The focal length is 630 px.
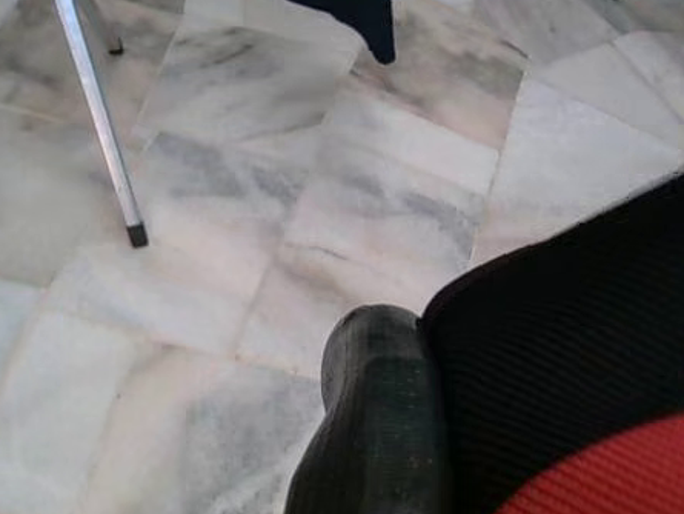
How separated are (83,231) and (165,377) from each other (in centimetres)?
25.6

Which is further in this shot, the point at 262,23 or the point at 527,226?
the point at 262,23

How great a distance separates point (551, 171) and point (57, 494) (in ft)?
2.756

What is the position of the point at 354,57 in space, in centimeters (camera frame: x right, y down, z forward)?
(2.5, -36.1, 114.6)

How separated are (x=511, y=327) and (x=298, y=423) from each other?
2.336ft

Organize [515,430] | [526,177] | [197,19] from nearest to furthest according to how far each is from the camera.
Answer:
1. [515,430]
2. [526,177]
3. [197,19]

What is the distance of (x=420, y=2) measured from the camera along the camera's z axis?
1.261 metres

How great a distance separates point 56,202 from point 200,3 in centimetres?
52.2

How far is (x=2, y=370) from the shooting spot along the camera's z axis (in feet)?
2.505

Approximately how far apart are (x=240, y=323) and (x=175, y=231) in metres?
0.176

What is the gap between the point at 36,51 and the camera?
43.53 inches

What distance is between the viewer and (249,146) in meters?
1.000

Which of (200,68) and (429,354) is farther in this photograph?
(200,68)

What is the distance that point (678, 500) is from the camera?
63 millimetres

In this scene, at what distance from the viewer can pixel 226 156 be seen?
98.6 centimetres

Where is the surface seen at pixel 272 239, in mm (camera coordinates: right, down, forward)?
(-98, -24, 897)

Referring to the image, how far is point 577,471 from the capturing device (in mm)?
64

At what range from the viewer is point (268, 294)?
84.4 centimetres

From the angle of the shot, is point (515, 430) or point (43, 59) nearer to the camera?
point (515, 430)

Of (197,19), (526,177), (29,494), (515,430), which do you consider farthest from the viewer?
(197,19)

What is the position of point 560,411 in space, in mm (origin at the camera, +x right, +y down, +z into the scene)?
(23, 16, 62)

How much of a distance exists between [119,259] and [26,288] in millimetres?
118

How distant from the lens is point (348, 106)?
1.068 m
